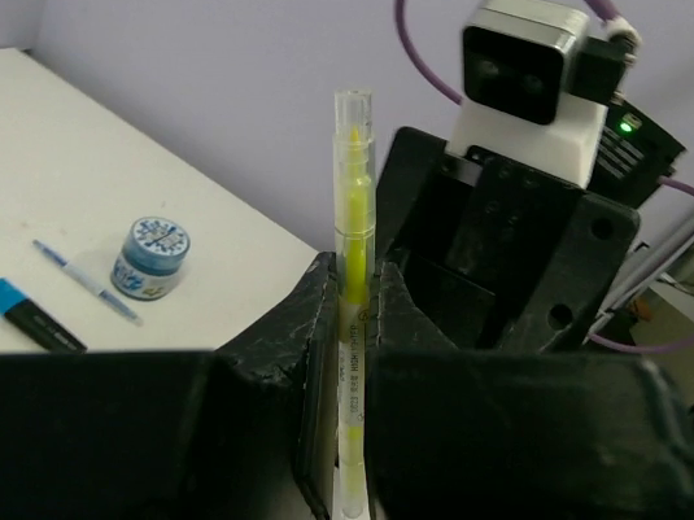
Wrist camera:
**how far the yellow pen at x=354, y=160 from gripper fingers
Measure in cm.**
Something like 4.6 centimetres.

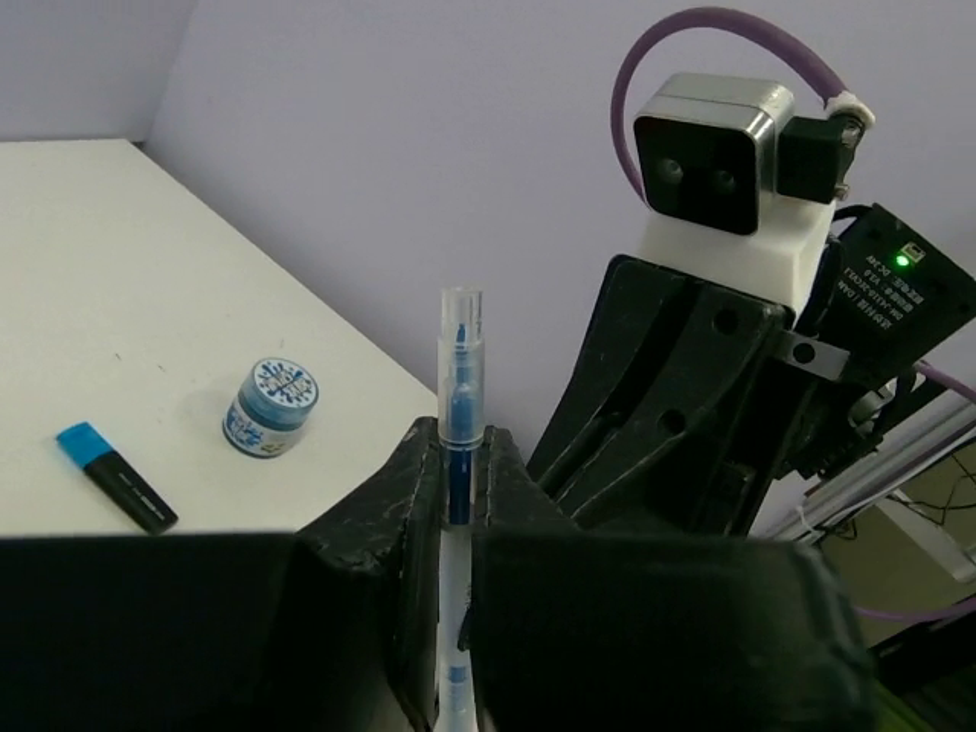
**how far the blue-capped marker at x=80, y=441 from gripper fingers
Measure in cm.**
Something like 42.0 centimetres.

